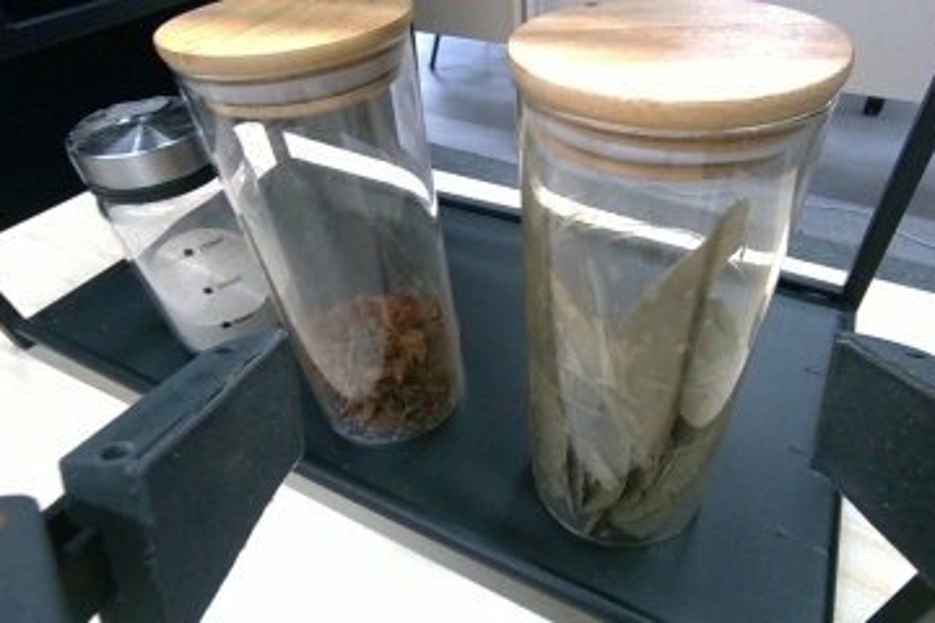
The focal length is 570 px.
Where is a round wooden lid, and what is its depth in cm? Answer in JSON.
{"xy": [666, 66], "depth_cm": 10.5}
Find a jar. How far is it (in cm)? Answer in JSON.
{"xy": [294, 71], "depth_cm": 13.1}
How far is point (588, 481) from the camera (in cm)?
17.9
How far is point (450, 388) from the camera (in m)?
0.24
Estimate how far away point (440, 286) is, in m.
0.21
